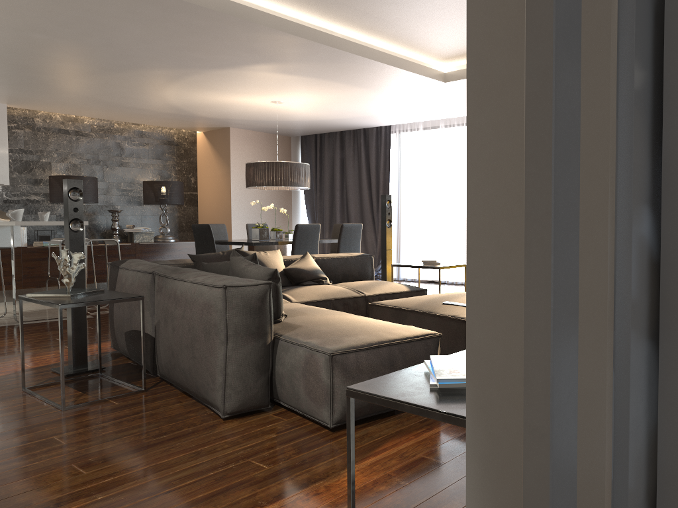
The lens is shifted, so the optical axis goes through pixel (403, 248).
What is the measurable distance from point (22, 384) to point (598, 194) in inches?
149

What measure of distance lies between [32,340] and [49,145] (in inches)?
171

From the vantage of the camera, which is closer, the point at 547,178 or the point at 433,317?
the point at 547,178

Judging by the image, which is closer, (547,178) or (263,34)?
(547,178)

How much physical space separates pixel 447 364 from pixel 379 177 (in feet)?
26.7

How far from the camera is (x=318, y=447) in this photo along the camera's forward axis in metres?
2.55

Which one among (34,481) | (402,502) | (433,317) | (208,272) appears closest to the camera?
(402,502)

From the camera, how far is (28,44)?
4.95 m

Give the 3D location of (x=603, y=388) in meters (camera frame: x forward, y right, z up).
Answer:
(0.68, 0.23, -0.16)

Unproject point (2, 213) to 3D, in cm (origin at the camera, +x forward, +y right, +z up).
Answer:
(730, -501, 44)

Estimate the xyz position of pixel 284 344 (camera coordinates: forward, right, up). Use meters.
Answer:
(3.01, -0.61, -0.50)

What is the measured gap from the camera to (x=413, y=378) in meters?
1.58

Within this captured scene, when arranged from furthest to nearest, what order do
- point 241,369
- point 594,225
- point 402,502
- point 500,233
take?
1. point 241,369
2. point 402,502
3. point 500,233
4. point 594,225

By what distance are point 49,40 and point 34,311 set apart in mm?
3119

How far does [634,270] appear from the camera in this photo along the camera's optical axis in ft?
2.34

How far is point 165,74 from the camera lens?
5.96m

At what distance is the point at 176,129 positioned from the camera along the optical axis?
9599 millimetres

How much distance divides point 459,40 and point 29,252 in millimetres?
5932

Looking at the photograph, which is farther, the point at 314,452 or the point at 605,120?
the point at 314,452

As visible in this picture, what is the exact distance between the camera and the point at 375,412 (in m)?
2.87

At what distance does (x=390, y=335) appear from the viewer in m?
3.00

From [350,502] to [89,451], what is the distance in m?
1.59

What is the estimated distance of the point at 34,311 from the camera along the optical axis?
6480 millimetres
